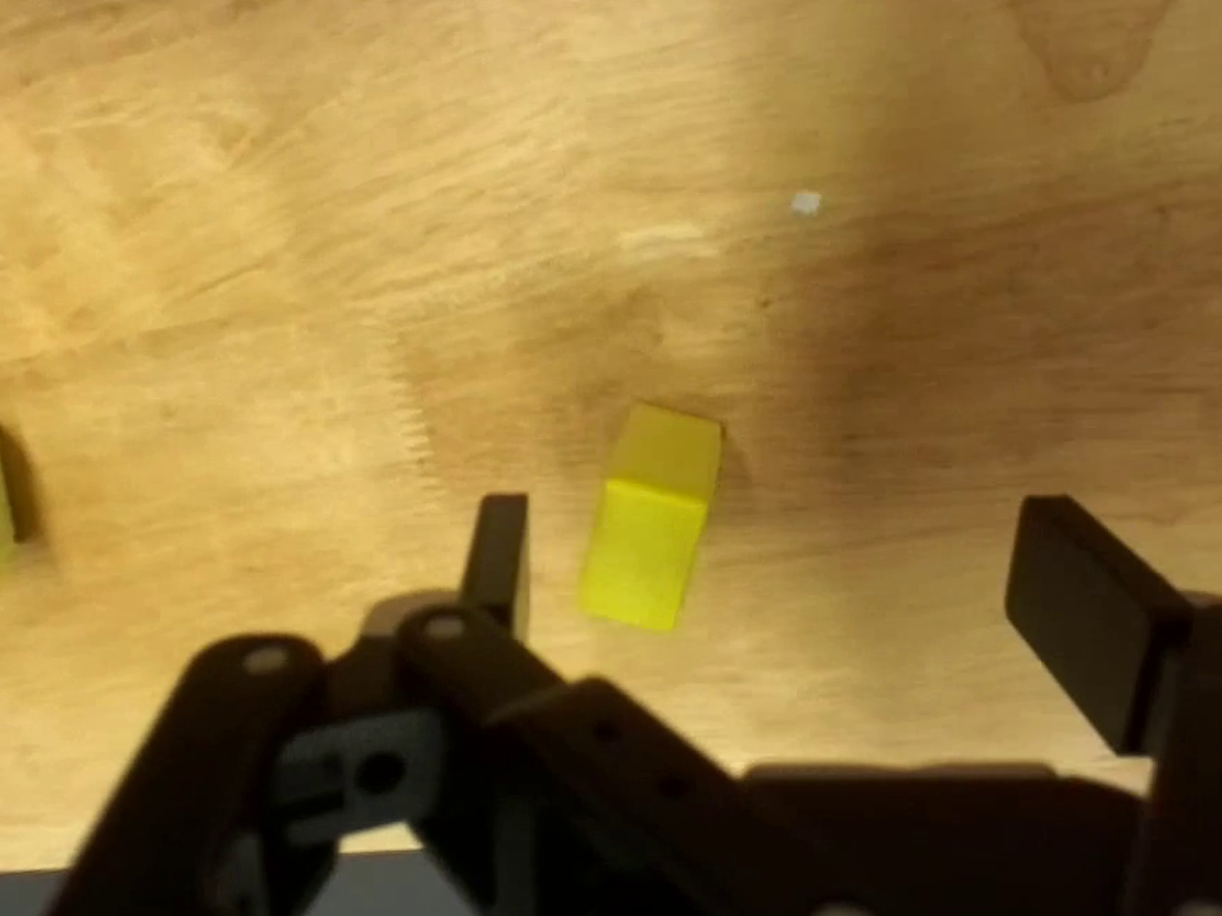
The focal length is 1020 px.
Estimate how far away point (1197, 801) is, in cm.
8.2
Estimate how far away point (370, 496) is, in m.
0.224
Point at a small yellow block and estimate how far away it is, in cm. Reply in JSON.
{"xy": [654, 521], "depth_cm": 17.8}
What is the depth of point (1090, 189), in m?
0.173
